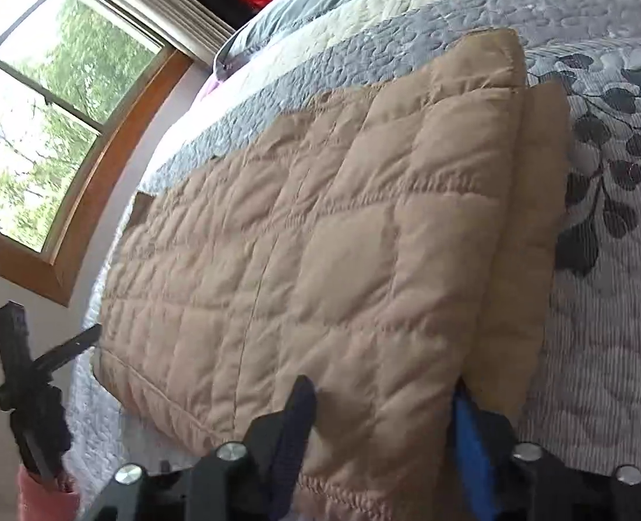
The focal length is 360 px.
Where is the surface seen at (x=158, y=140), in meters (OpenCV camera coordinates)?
(-0.830, -0.615, 1.611)

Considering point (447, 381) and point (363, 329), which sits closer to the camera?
point (447, 381)

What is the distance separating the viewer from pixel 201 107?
761 millimetres

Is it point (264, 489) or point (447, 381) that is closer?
point (264, 489)

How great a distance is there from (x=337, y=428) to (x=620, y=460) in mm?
115

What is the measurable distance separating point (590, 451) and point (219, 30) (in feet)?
7.373

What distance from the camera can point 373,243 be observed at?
0.138 meters

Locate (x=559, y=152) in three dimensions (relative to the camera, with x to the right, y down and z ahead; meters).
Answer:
(0.103, -0.052, 0.128)

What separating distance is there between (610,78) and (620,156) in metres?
0.070

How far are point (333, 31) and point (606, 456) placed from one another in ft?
1.851

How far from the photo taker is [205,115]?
2.228ft

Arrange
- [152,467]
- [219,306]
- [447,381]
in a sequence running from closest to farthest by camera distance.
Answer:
[447,381]
[219,306]
[152,467]

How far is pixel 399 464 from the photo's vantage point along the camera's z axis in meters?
0.096

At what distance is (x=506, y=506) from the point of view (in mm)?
53

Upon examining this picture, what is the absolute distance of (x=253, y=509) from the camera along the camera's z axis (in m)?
0.061

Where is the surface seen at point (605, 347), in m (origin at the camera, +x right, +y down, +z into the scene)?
(0.118, 0.034, 0.111)

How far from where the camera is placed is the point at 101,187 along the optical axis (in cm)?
140.2

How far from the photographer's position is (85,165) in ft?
4.568

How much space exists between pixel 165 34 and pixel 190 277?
6.582 ft

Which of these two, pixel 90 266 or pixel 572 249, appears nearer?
pixel 572 249

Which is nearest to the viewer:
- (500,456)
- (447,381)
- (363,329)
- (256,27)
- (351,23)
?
(500,456)

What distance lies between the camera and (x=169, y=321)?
9.60 inches

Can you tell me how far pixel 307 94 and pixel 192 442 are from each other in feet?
1.180
